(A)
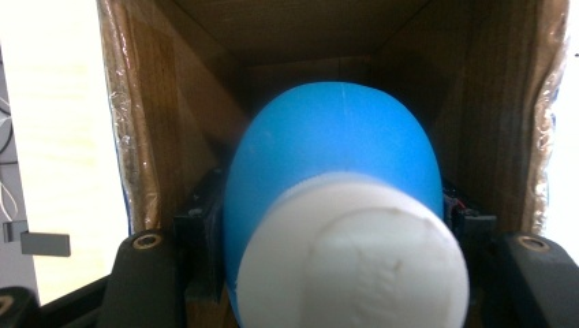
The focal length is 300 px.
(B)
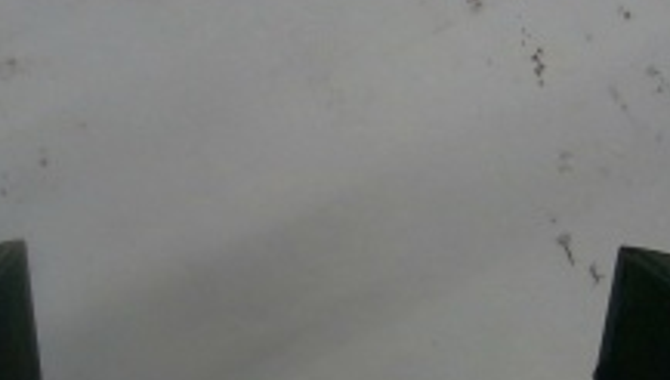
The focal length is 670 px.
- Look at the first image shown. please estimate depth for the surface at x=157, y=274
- Roughly 6.1 centimeters.
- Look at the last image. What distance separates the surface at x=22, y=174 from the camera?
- Depth: 14.0 centimeters.
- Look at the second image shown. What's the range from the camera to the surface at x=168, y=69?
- About 15.0 centimeters.
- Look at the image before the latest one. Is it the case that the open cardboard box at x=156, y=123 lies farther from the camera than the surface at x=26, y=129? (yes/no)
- no
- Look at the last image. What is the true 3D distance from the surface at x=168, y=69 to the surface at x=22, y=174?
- They're about 4.0 centimeters apart.
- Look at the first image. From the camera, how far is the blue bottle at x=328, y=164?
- I'd estimate 7.3 centimeters.
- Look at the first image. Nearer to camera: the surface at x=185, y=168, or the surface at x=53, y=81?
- That would be the surface at x=185, y=168.
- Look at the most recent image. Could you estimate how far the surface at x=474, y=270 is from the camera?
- That's 16.4 centimeters.
